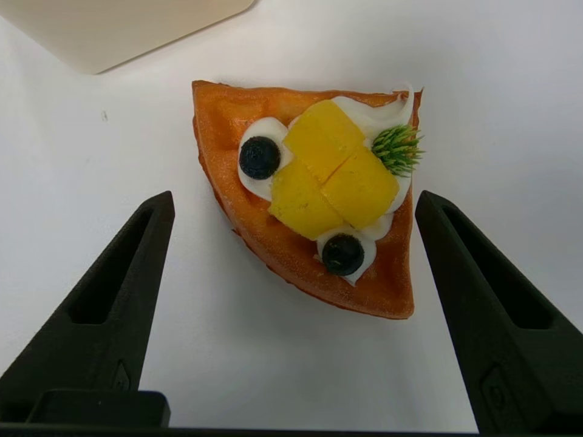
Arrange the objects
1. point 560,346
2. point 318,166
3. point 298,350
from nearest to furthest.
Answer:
point 560,346, point 318,166, point 298,350

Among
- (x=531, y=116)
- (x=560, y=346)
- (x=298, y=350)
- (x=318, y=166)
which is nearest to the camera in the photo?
(x=560, y=346)

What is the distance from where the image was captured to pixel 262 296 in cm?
18.2

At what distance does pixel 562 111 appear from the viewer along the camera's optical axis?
8.18 inches

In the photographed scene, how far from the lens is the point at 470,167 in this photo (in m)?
0.200

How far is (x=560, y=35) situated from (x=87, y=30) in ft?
0.753

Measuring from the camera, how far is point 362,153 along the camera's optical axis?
0.437 feet

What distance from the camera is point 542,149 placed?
204 millimetres

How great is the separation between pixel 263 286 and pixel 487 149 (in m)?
0.129

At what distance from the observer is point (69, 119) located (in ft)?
0.601

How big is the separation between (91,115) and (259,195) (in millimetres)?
103

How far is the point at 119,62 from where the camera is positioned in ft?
0.616

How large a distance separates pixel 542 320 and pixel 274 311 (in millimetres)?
113

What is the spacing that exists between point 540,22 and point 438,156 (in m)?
0.091

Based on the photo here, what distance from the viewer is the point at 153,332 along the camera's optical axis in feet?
0.572

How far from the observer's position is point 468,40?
8.21 inches

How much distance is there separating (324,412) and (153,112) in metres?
0.163

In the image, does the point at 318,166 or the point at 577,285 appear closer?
the point at 318,166

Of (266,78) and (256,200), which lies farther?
(266,78)

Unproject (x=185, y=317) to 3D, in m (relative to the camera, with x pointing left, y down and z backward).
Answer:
(0.049, 0.046, -0.177)

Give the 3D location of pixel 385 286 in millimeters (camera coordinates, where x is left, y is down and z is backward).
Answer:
(-36, 27, -157)

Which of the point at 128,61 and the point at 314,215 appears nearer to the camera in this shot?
the point at 314,215

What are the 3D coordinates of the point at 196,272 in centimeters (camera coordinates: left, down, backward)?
(4.5, 2.5, -18.0)
